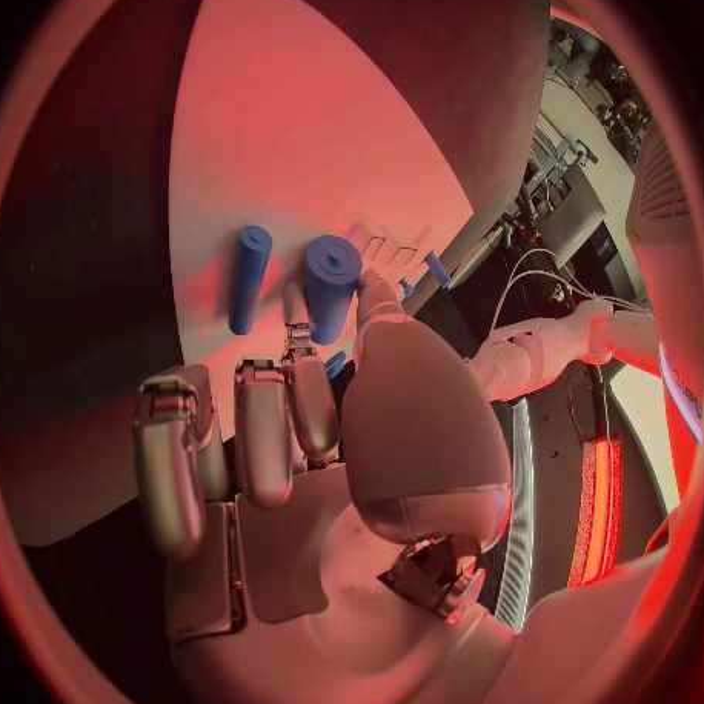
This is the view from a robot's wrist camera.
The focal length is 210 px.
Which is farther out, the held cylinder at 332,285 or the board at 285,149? The held cylinder is farther.
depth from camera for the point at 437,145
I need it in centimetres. Looks like 11.3 centimetres.
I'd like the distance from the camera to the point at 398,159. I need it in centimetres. Approximately 10.4 centimetres.
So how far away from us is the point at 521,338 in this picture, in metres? About 0.326 metres from the camera.
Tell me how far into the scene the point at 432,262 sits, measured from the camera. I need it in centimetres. Maybe 25.5 centimetres.
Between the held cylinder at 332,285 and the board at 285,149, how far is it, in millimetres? That's roughly 60 millimetres.
